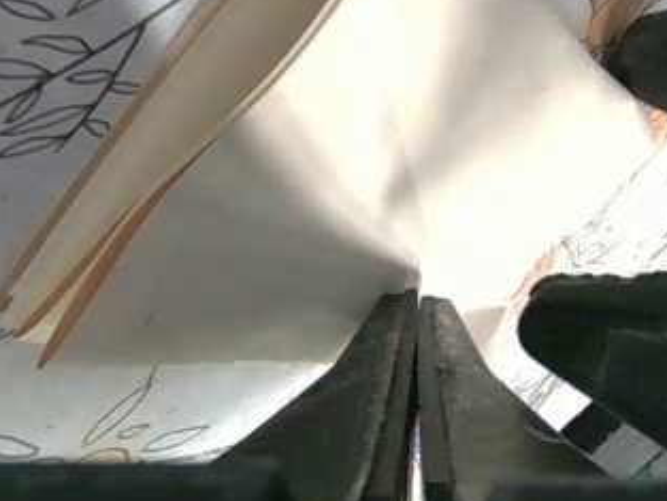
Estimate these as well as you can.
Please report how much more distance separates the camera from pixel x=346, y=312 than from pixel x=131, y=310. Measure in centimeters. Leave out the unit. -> 2.7
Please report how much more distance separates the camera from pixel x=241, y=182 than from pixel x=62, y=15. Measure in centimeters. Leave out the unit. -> 2.5
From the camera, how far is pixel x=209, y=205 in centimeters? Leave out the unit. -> 10.6
